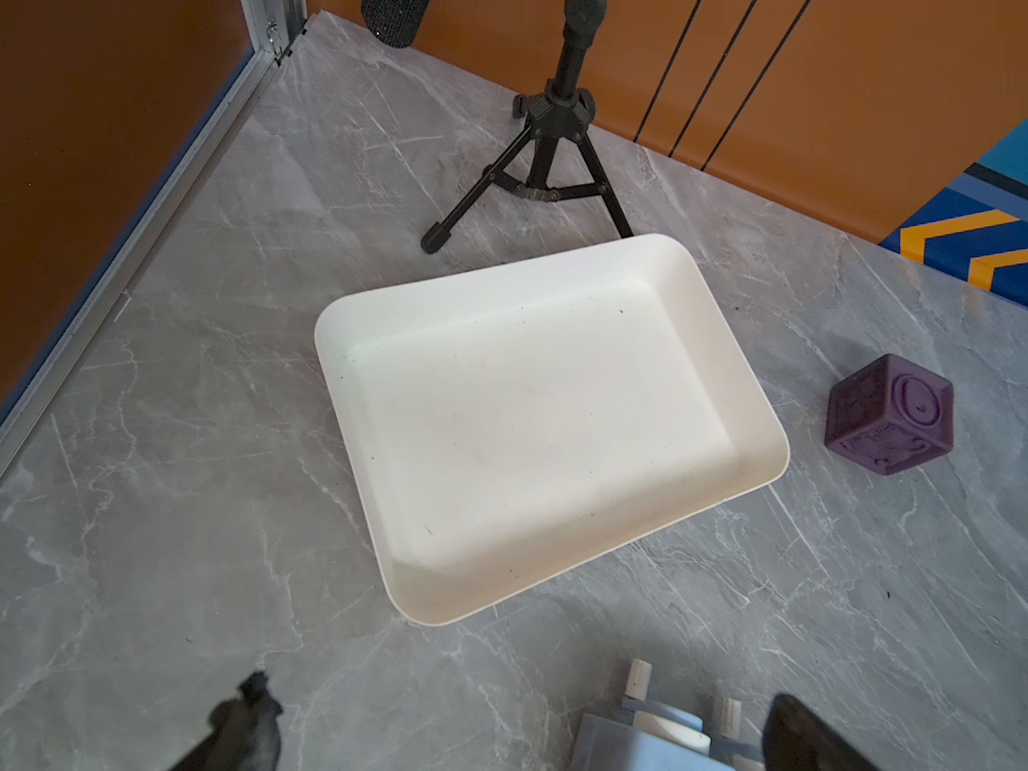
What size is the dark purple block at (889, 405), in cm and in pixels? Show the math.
Actual size: about 8.6 cm
Opposite edges: (889, 354), (889, 474)
Apparent size = 474 - 354 = 120 px
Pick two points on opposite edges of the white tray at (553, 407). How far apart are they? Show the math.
Actual size: about 19.3 cm
Opposite edges: (482, 269), (603, 552)
Apparent size = sqrt((603 - 482)^2 + (552 - 269)^2) = 308 px
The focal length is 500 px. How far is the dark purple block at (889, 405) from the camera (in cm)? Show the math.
Distance from the camera = focal length * actual size / apparent size = 500 * 8.6 / 120 = 35.8 cm
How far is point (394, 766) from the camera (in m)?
0.26
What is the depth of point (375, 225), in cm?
37.3
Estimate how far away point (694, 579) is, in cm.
33.2
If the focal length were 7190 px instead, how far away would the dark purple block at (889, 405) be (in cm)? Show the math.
Distance from the camera = focal length * actual size / apparent size = 7190 * 8.6 / 120 = 515.3 cm
